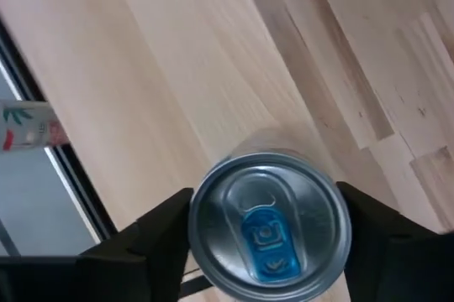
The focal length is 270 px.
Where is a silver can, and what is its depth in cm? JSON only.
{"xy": [270, 229], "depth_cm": 9.2}
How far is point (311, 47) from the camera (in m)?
0.337
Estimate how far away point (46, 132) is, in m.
0.313
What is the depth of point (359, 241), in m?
0.084
